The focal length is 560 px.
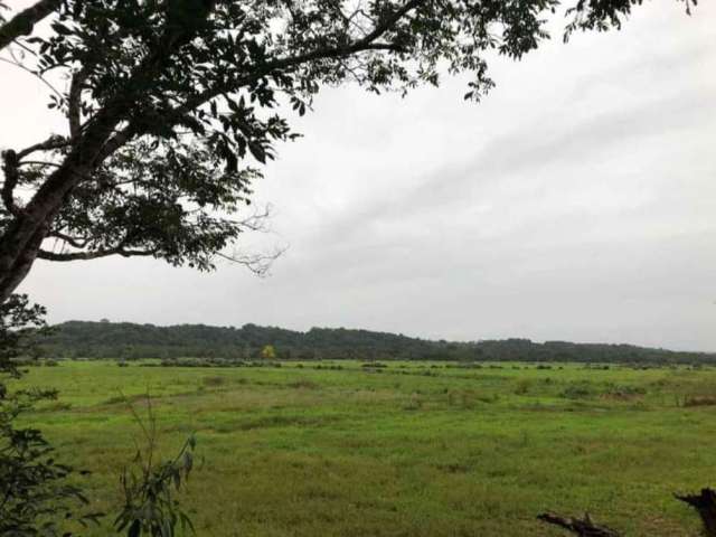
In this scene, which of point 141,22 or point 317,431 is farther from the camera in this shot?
point 317,431

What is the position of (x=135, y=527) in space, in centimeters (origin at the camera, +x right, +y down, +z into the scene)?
(-92, 108, 234)

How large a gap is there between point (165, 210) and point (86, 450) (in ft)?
36.1

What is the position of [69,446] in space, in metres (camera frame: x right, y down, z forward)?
(-8.86, 5.49, 17.31)

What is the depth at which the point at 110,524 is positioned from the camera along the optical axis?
9.38 meters

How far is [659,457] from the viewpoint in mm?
15641

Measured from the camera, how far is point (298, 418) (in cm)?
2405

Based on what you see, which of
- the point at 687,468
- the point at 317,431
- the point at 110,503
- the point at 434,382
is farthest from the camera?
the point at 434,382

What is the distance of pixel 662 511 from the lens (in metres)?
10.6

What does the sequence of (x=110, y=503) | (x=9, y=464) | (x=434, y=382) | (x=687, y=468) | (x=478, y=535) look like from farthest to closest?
(x=434, y=382)
(x=687, y=468)
(x=110, y=503)
(x=478, y=535)
(x=9, y=464)

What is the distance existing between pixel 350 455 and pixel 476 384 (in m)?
34.5

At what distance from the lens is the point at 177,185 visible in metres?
8.88

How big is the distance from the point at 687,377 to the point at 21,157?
61328 millimetres

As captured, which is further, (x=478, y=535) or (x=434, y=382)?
(x=434, y=382)

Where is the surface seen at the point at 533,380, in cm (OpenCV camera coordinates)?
(1615, 1037, 5194)

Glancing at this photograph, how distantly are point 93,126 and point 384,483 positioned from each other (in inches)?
429

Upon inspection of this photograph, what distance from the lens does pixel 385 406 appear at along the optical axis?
29219mm

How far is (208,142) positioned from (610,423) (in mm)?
23317

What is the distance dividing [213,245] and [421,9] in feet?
17.2

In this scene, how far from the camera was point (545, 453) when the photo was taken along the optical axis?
16.2 metres

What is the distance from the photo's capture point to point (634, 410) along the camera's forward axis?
28359mm

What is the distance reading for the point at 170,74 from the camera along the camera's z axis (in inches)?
111
